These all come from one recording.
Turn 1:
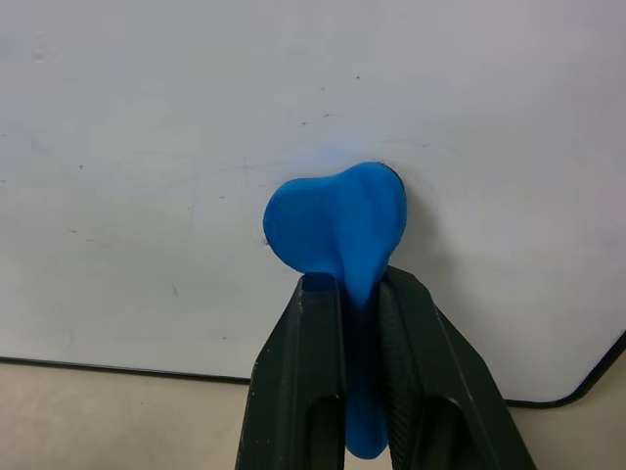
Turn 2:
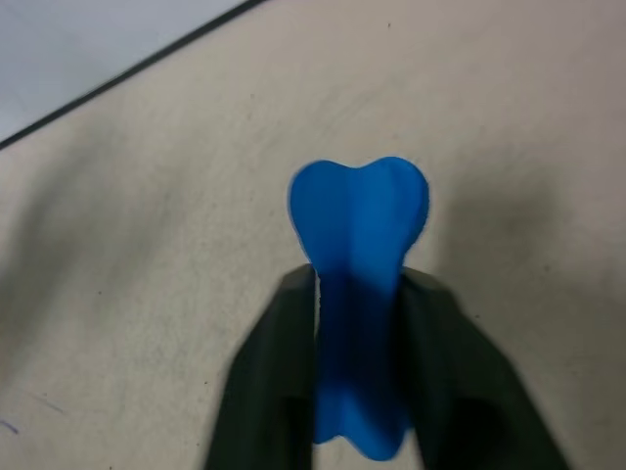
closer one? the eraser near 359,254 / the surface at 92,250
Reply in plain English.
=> I'd say the eraser near 359,254.
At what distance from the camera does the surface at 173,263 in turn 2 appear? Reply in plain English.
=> Approximately 20.9 cm.
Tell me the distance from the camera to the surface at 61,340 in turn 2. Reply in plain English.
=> 23.0 cm from the camera.
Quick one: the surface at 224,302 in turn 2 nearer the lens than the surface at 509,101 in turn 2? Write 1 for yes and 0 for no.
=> 0
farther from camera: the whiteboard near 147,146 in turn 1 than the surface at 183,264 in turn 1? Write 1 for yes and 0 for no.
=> 0
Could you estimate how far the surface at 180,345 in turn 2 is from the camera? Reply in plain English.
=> I'd estimate 19.1 cm.
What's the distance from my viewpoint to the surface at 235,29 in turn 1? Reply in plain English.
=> It's 7.7 cm away.
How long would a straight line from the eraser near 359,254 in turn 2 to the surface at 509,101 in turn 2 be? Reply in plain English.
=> About 10.6 cm, straight-line.
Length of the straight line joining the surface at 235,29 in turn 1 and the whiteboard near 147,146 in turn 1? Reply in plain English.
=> That's roughly 3.6 cm.
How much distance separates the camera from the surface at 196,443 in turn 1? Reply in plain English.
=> Roughly 14.2 cm.
